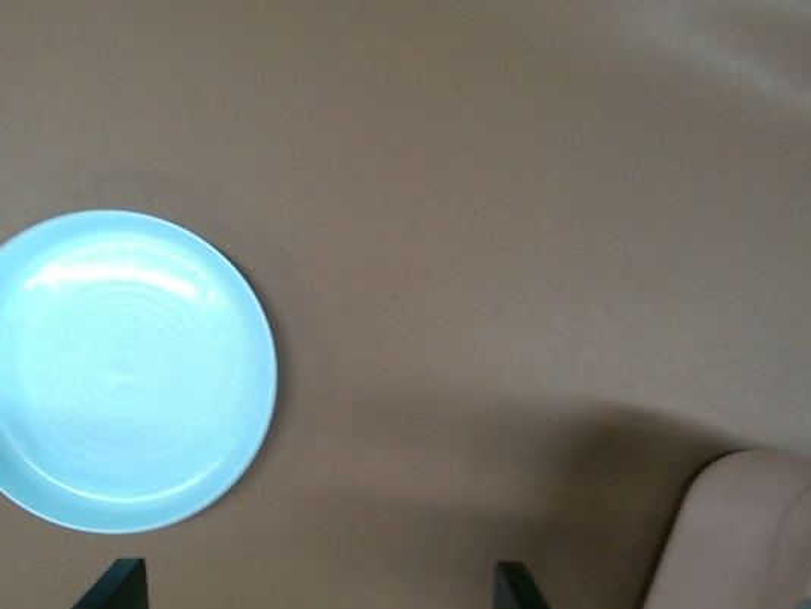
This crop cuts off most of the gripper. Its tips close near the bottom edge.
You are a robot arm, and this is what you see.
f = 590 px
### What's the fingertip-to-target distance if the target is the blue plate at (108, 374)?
Roughly 0.237m.

